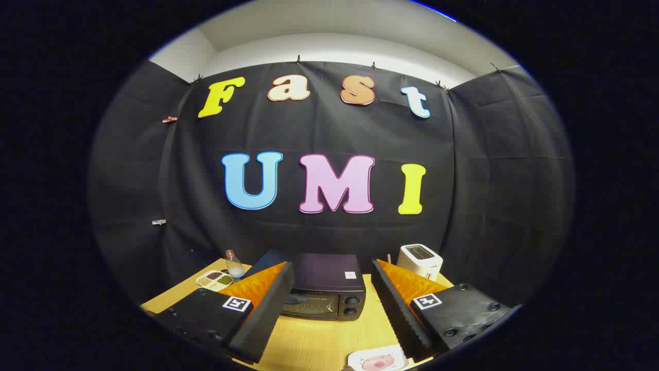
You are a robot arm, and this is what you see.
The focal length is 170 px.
Find how much deeper the surface at (291, 121) is than the toaster oven @ (329, 288) in this image.
around 44.8 cm

Where along the depth axis is the surface at (222, 223), counting from the camera?
around 75.0 cm

How far away does the surface at (232, 127) sit from the point where this was shot?
around 75.6 cm

camera to the surface at (309, 104) distance pls
around 79.6 cm

Guess how far the surface at (259, 89) is from the lens.
around 76.5 cm

Can you measure the toaster oven @ (329, 288) to the surface at (222, 223)?
around 71.8 cm

What's the camera depth reading for the surface at (432, 233)?
around 85.2 cm

